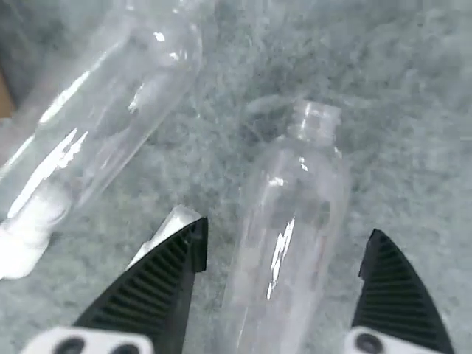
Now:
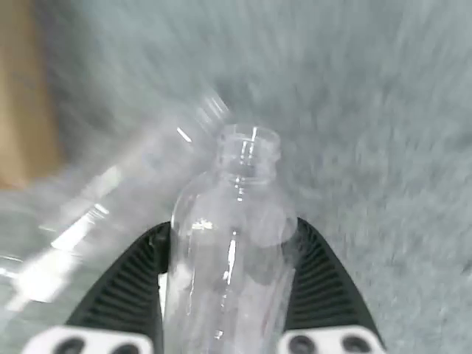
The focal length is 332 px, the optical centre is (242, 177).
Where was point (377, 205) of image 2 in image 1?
[458, 105]
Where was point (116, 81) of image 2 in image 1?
out of view
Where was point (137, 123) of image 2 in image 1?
[84, 27]
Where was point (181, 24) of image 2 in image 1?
out of view
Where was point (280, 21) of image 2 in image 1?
out of view
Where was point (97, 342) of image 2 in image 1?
on the gripper
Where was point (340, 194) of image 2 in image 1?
[398, 95]
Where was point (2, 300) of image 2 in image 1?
out of view
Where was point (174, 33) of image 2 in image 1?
out of view
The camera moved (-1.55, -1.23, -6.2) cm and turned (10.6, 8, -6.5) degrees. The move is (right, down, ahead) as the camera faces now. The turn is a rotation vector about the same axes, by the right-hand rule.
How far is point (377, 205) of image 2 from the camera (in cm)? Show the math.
Match in image 1: (458, 105)
Lens distortion: small
With the camera's turn undone = (458, 105) rotated by (-10.6, -8, 6.5) degrees = (397, 191)
Disparity in x = 397 - 377 = 20 px
Pixels from centre = 397 - 242 = 155 px
Depth = (focal length * move right - pixels from centre * move ahead) / disparity = (332 * (-1.55) - 155 * (-6.2)) / 20 = (-514.6 - (-961)) / 20 = 446.4 / 20 = 22.3 cm
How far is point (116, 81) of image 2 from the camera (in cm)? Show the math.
Match in image 1: out of view, so can't triangulate
Estimated depth ~ 19.4 cm
